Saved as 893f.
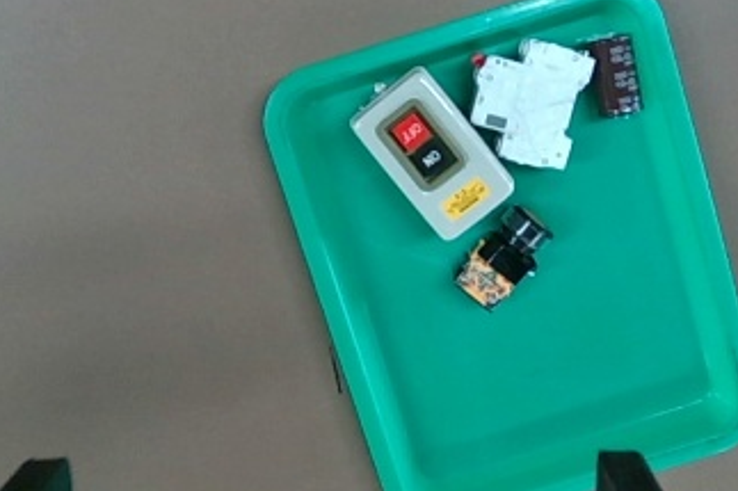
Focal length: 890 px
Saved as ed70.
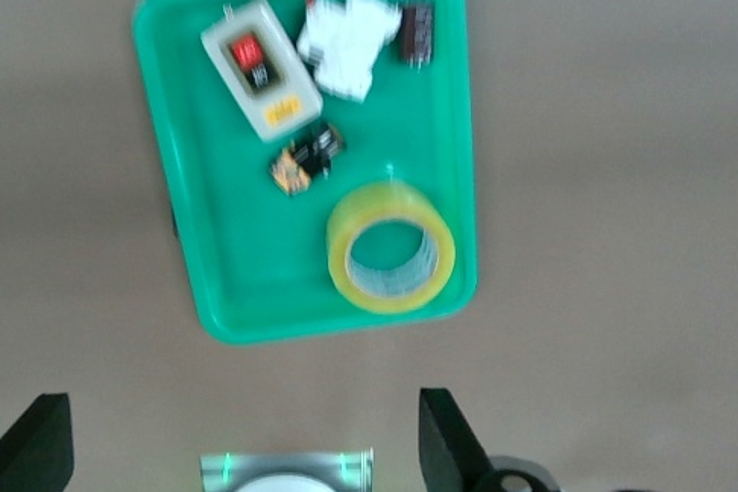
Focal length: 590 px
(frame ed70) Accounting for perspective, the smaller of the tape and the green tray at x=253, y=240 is the tape.
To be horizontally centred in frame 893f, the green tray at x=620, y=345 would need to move left.
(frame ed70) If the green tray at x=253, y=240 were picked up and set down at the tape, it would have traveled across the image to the right.
